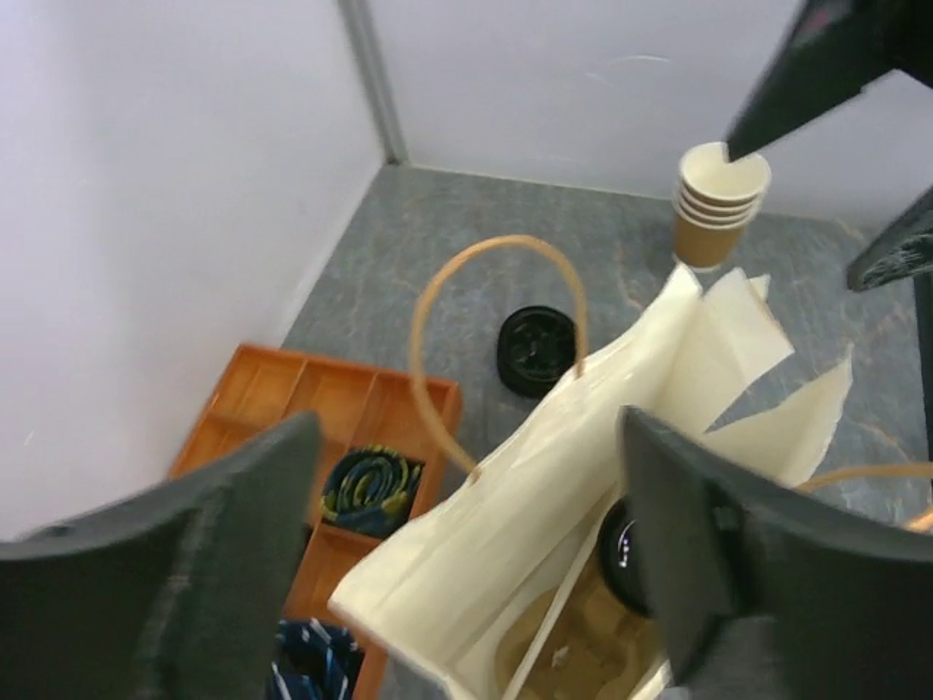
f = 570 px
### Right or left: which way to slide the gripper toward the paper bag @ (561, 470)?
Right.

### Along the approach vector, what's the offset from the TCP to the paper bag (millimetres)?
89 mm.

